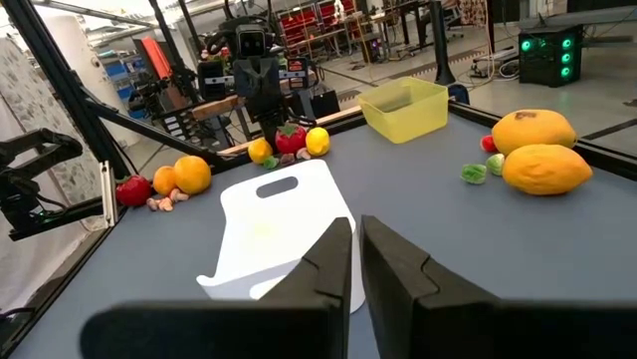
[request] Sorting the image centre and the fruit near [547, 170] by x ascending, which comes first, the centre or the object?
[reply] The centre
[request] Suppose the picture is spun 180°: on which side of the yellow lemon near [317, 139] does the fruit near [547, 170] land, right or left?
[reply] Left
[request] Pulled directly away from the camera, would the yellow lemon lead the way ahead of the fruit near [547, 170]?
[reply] Yes
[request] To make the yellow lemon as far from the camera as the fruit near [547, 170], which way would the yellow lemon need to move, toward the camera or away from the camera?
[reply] Toward the camera
